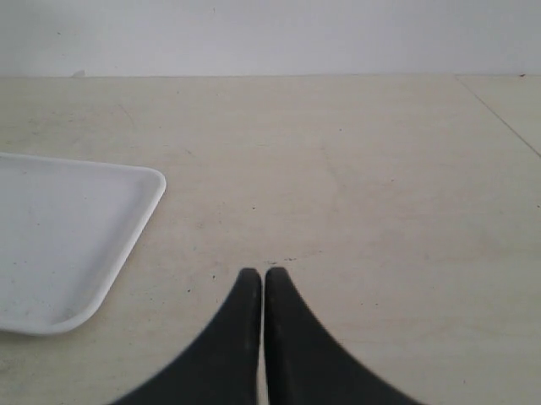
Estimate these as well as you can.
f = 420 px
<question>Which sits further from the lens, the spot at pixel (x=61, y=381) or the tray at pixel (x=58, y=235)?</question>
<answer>The tray at pixel (x=58, y=235)</answer>
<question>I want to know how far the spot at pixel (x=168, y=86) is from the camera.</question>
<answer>Roughly 62.4 cm</answer>
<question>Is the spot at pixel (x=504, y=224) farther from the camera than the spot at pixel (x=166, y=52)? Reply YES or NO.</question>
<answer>NO</answer>
